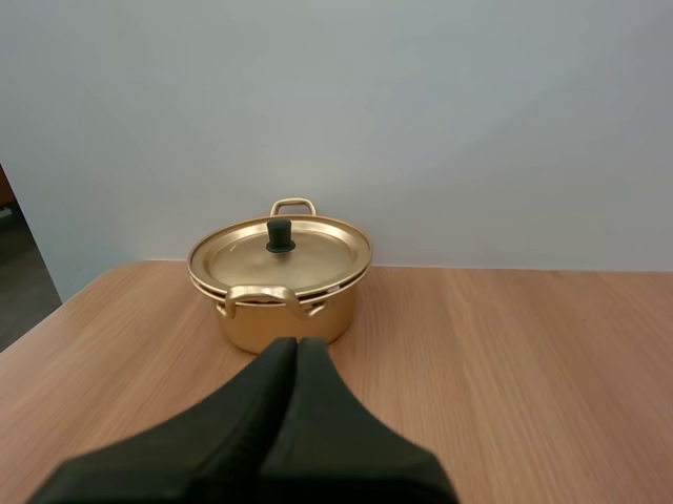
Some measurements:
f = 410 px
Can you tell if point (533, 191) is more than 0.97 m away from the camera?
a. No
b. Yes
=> a
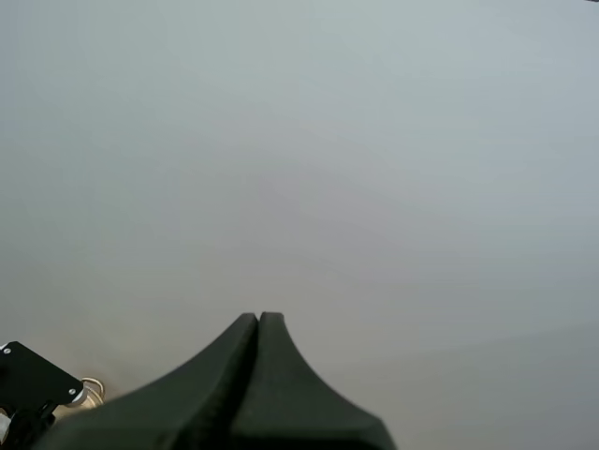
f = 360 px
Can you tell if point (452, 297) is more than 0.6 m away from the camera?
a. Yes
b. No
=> b
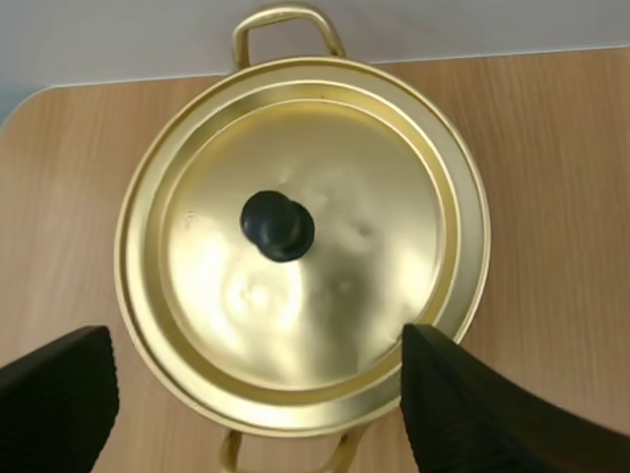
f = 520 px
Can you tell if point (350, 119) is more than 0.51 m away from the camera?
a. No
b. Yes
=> a
